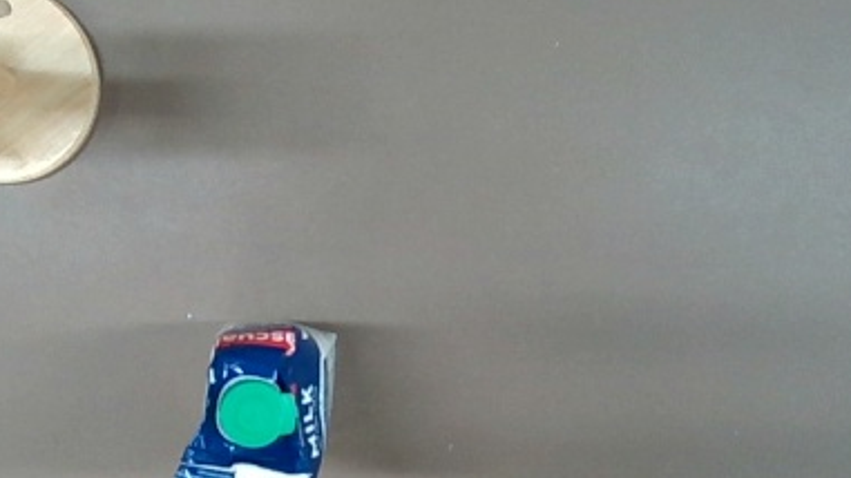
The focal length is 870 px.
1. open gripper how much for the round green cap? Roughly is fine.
4 centimetres, roughly.
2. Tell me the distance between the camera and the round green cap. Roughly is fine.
Its depth is about 40 centimetres.
